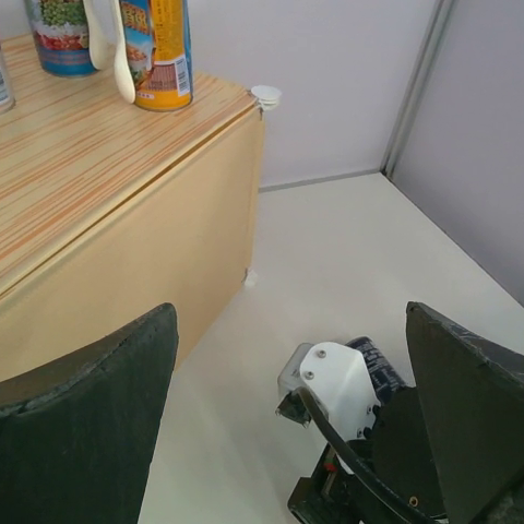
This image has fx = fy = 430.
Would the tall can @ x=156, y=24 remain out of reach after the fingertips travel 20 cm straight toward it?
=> Yes
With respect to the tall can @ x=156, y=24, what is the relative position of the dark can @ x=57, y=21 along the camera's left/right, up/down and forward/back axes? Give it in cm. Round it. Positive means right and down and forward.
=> (-12, -3, 5)
